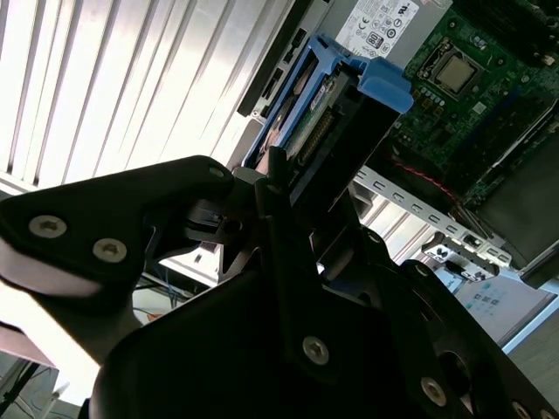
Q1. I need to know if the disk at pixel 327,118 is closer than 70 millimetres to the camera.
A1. Nope.

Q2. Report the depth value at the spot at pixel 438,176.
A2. 376 millimetres.

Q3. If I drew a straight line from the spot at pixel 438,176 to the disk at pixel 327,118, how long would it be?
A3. 295 millimetres.

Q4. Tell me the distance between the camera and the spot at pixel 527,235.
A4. 400 millimetres.

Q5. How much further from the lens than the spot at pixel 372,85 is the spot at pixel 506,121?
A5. 288 millimetres.

